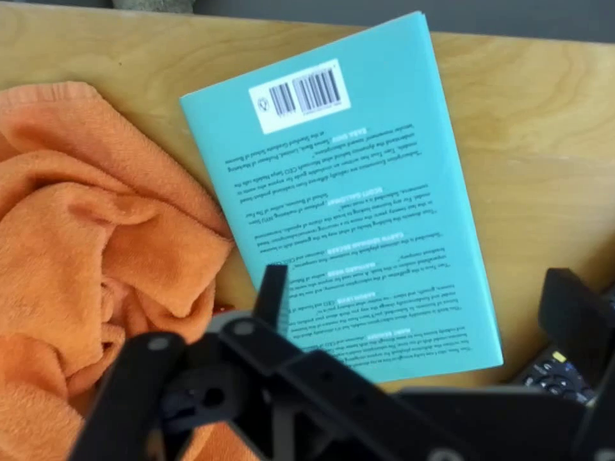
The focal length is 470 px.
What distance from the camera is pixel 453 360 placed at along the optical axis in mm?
327

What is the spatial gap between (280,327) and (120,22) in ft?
0.917

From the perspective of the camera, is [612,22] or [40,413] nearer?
[40,413]

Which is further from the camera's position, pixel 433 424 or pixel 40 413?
pixel 40 413

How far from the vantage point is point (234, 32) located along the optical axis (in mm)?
307

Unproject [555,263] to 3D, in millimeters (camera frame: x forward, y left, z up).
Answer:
(315, -170, -23)

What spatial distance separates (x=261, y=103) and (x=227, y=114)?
0.079 ft

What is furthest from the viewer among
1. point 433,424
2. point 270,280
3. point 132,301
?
point 132,301

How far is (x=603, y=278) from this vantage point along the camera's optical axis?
313 mm

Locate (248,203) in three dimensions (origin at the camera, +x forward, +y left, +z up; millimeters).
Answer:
(317, 39, 18)

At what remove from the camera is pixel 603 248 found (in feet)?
1.001

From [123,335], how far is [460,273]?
244 mm

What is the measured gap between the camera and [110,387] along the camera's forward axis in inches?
3.72

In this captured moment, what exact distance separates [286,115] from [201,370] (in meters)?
0.207

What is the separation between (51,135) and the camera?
348 mm

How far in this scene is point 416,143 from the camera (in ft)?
0.916

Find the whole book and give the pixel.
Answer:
[354,205]

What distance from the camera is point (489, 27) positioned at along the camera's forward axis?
0.475 meters
